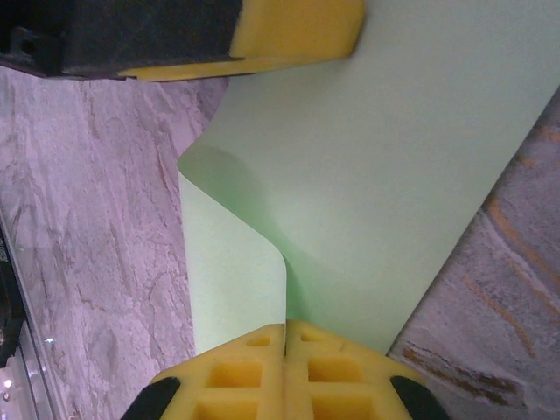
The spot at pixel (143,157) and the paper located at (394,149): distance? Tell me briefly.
About 0.132m, straight-line.
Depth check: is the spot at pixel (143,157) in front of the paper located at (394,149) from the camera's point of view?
no
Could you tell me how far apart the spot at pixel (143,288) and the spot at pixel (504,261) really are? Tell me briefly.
I'd say 0.149m.
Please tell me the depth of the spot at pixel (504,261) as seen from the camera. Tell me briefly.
Close to 0.069m.
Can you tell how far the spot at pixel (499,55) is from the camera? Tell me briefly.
0.072m.
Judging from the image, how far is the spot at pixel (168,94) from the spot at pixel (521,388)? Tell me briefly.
Best guess: 0.163m.
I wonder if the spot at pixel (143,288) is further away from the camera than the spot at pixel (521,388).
yes
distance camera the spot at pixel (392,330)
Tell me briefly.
The spot at pixel (392,330) sits about 0.082m away.
